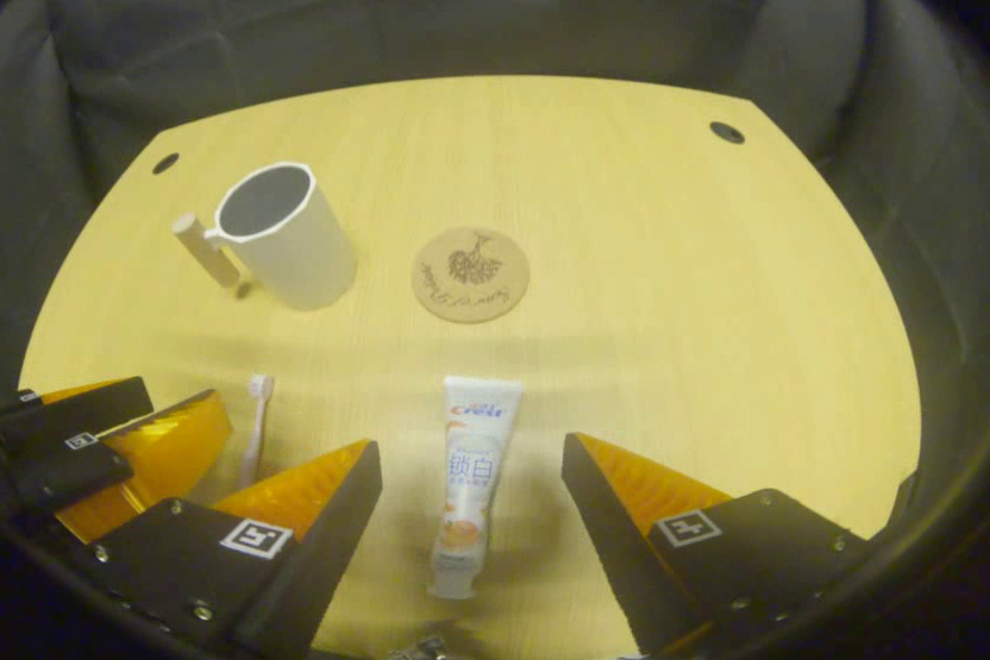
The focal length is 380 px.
To back away from the cup, should the gripper move toward the right or left side of the image?
right

If this photo were rotated 90 degrees counterclockwise, would the white toothpaste tube be above or below the cup?
above

